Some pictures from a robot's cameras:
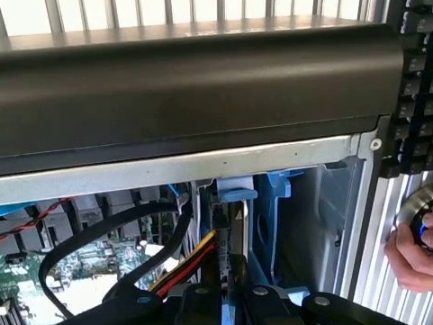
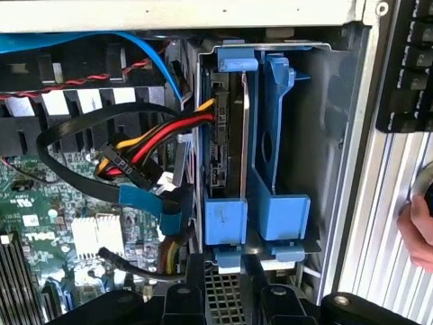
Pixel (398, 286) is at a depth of 17.9 inches.
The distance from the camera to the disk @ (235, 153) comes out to 7.0 inches.
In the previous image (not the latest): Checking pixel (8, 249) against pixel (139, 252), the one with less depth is pixel (8, 249).
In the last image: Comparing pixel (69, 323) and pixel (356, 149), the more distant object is pixel (356, 149).
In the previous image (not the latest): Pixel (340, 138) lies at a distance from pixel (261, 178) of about 2.7 inches.
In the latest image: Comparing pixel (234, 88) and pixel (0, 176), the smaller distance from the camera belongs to pixel (234, 88).
